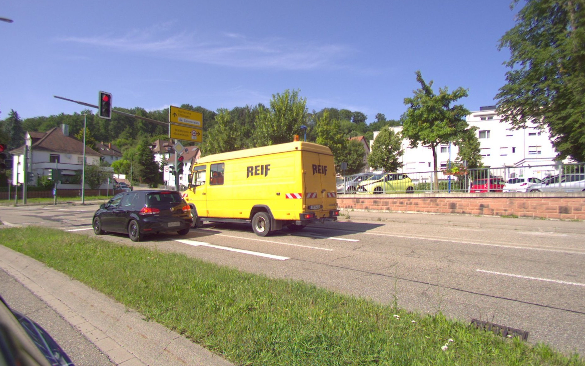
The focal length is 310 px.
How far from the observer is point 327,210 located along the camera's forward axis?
9.60m

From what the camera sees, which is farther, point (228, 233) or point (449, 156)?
point (449, 156)

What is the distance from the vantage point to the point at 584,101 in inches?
816

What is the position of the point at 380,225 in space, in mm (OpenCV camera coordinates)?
(3263, 1516, 11632)

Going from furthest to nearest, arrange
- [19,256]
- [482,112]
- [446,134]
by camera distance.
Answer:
[482,112] > [446,134] > [19,256]

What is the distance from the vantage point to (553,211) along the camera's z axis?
11.7 metres

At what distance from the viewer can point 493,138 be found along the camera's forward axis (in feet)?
160

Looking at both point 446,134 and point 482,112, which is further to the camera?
point 482,112

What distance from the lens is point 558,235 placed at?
8610 mm

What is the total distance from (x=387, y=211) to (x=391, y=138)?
25.9m

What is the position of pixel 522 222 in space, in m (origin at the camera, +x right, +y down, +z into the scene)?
(7.76, 1.31, 10.63)

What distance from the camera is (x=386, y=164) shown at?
38966mm

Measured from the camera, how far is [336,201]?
33.0 feet

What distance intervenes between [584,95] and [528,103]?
4.28m

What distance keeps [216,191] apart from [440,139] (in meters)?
11.7

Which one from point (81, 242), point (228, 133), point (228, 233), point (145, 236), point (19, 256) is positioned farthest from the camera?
point (228, 133)

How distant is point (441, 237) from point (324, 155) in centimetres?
404

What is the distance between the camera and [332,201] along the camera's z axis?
387 inches

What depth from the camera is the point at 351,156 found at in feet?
166

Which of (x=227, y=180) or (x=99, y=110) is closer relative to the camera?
(x=227, y=180)

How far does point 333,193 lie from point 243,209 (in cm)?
297

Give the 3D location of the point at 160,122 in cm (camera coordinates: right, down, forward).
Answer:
(-777, -345, 1829)

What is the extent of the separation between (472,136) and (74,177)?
5275cm
